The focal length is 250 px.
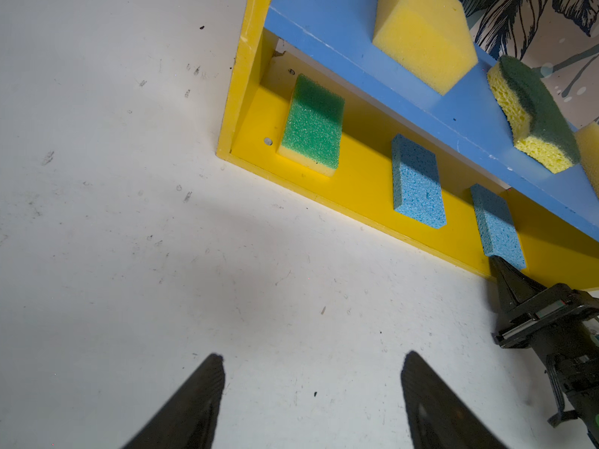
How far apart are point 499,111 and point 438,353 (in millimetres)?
244

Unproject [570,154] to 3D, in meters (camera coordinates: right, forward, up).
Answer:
(0.237, 0.208, 0.057)

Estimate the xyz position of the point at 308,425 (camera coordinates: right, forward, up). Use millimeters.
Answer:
(8, 200, -147)

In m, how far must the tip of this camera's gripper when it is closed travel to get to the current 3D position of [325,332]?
0.147

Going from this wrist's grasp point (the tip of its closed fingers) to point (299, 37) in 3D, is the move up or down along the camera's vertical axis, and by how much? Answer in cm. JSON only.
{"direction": "up", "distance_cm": 15.5}

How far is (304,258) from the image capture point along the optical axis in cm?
25.4

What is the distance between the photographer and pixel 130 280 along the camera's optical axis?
0.191 metres

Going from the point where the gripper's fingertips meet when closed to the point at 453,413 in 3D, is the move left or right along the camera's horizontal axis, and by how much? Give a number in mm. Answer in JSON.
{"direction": "right", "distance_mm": 36}

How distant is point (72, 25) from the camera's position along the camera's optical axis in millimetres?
249

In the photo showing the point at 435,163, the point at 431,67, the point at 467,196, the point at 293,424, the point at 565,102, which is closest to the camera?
the point at 431,67

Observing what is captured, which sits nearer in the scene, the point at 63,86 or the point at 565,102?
the point at 63,86

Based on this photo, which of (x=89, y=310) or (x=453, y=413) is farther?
(x=89, y=310)

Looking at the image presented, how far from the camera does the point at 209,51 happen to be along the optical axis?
0.310 metres

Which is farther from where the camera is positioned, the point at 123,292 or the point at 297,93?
the point at 297,93

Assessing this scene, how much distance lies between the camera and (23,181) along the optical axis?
0.189 metres

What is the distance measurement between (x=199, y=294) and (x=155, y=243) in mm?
52

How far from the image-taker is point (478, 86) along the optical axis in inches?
9.28

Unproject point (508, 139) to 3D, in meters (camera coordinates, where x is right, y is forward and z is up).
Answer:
(0.191, 0.219, 0.073)

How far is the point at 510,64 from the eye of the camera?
0.248 metres

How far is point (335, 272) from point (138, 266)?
0.566 feet

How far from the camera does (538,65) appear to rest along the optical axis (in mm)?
436

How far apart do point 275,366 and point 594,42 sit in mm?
676

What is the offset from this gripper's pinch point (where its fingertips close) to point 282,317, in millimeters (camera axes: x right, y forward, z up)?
(-18, 129, -27)

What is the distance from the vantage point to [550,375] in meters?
0.262

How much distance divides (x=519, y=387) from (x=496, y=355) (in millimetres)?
43

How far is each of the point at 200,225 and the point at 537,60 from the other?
0.623 metres

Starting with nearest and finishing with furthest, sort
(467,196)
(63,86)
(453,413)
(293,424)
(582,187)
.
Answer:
(453,413), (293,424), (63,86), (582,187), (467,196)
